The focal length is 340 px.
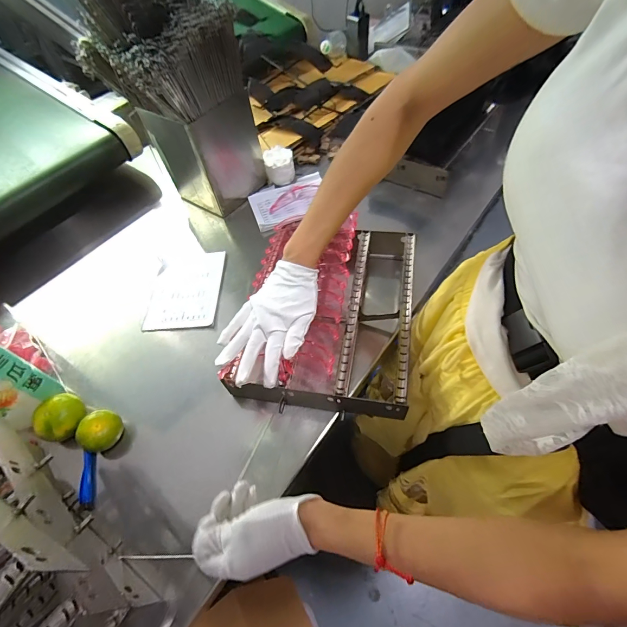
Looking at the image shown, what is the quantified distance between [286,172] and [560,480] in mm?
724

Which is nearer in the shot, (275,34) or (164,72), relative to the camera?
(164,72)

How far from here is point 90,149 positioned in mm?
769

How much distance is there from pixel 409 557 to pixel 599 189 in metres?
0.294

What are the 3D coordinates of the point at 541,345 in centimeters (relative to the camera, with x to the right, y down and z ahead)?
(19.1, 2.7, 28.7)

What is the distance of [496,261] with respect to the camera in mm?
361

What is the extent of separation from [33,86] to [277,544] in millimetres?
1151

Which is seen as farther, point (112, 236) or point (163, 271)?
point (112, 236)

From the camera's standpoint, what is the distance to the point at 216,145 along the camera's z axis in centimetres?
66.5

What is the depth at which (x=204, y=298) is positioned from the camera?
0.622m

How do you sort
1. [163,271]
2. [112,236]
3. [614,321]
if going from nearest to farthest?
1. [614,321]
2. [163,271]
3. [112,236]

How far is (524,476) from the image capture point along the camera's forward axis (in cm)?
32.1

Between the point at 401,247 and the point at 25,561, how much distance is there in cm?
58.8

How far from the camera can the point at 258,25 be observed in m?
1.064

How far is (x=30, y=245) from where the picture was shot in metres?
0.749

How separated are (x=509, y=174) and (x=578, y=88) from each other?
62 mm

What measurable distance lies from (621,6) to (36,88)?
115.0cm

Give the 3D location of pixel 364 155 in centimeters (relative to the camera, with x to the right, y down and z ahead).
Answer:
(5.9, -18.1, 39.0)

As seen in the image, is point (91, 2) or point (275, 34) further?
point (275, 34)

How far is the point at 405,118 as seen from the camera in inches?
14.45

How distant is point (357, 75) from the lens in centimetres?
105.1

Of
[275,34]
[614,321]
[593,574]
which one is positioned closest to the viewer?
[614,321]

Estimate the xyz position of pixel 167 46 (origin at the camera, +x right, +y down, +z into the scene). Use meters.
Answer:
(-0.213, -0.388, 0.497)
